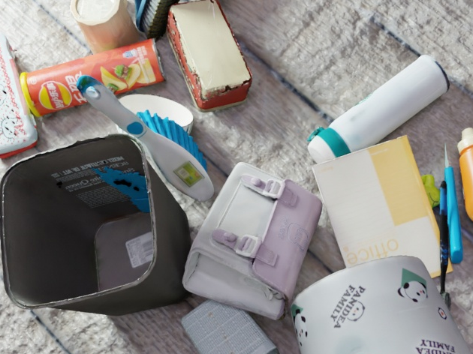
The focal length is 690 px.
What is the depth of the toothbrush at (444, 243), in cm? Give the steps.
Edge pixels: (443, 180), (446, 306)
Physical size across the view ≈ 17.6 cm
Size in pixels = sqrt((446 - 443)^2 + (306 - 180)^2) = 126 px
Depth = focal length * physical size / size in pixels = 690 * 17.6 / 126 = 96.4 cm
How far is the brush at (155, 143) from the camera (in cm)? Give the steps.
Edge pixels: (87, 75), (210, 199)
Physical size across the view ≈ 22.9 cm
Size in pixels = sqrt((210 - 87)^2 + (199 - 75)^2) = 175 px
Depth = focal length * physical size / size in pixels = 690 * 22.9 / 175 = 90.3 cm
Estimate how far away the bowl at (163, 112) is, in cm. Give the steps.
Edge pixels: (119, 98), (193, 125)
Physical size across the view ≈ 11.8 cm
Size in pixels = sqrt((193 - 119)^2 + (125 - 98)^2) = 79 px
Depth = focal length * physical size / size in pixels = 690 * 11.8 / 79 = 103.1 cm
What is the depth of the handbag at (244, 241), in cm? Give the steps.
Edge pixels: (272, 174), (227, 305)
Physical size across the view ≈ 18.7 cm
Size in pixels = sqrt((272 - 227)^2 + (305 - 174)^2) = 139 px
Depth = focal length * physical size / size in pixels = 690 * 18.7 / 139 = 92.8 cm
